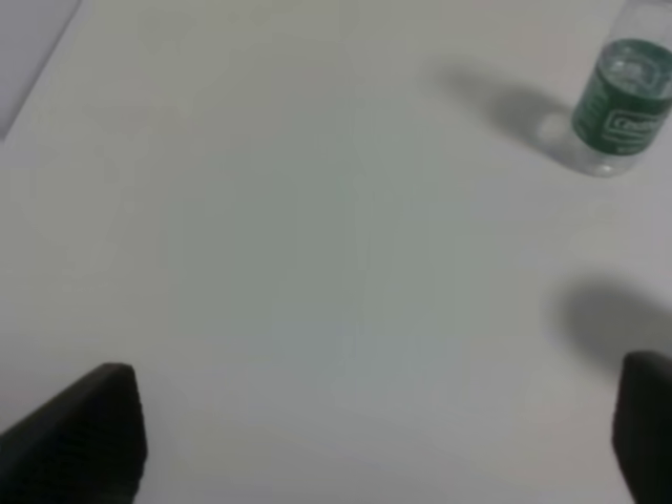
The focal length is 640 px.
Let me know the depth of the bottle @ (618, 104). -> Around 42.3cm.
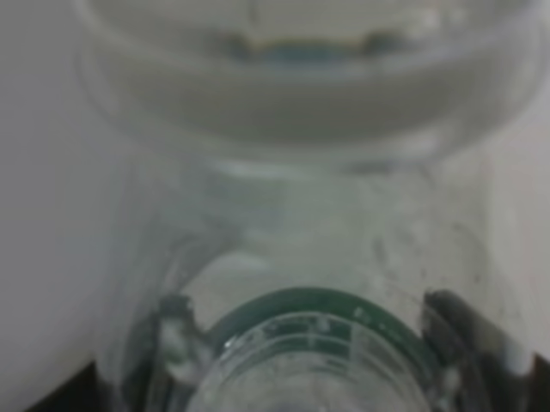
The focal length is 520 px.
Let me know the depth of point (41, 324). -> Around 32.7cm.
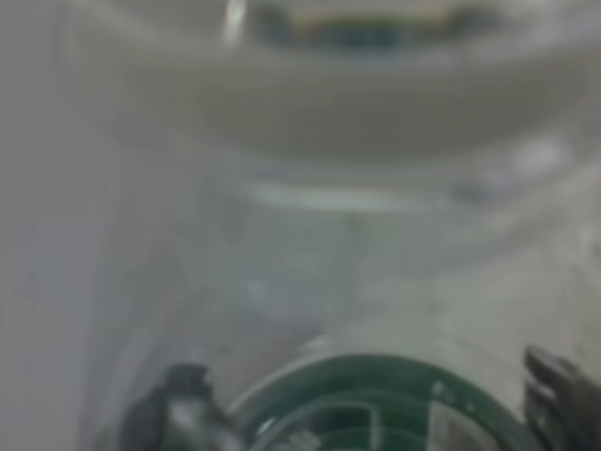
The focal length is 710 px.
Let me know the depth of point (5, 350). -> Around 41.0cm.
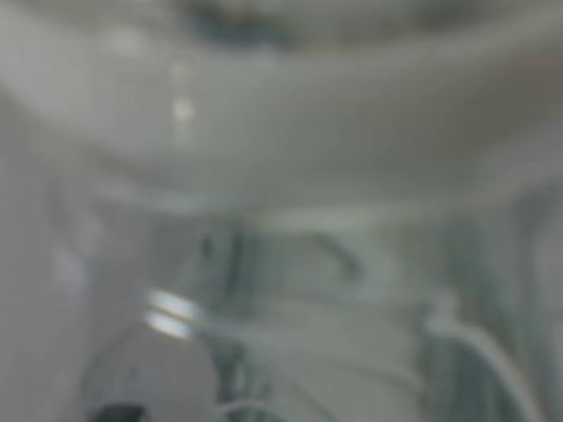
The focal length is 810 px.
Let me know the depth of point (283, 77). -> Around 25.3cm.
